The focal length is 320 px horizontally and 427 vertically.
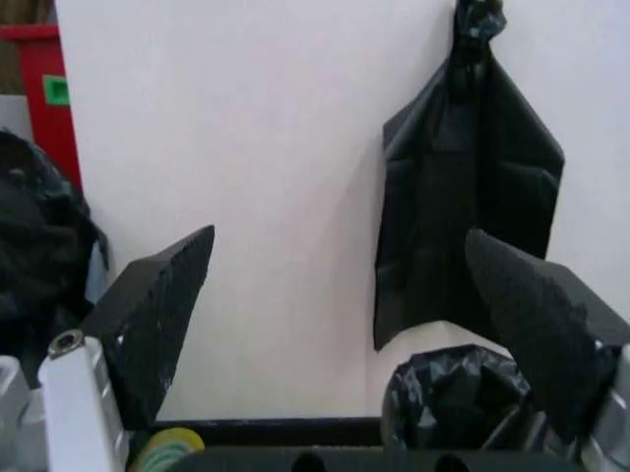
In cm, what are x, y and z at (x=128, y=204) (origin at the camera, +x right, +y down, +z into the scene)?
(-29.5, -4.2, 50.6)

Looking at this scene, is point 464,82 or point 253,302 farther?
point 253,302

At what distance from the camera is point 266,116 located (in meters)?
0.488

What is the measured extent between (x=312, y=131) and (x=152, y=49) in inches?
9.73

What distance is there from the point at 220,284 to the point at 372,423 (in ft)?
1.199

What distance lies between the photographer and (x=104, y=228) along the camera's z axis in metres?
0.513

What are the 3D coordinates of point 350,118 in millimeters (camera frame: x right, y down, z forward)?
(59, -141, 497)

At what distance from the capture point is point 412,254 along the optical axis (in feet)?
1.739

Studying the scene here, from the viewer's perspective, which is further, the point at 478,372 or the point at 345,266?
the point at 345,266

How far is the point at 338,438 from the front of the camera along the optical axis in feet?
2.098

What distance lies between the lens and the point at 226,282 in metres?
0.550

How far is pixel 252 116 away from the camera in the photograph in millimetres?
487

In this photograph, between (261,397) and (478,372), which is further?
(261,397)

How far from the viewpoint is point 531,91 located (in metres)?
0.501

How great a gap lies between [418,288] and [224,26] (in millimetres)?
440

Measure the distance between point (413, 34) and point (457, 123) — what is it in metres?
0.121

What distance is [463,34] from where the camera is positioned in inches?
17.55
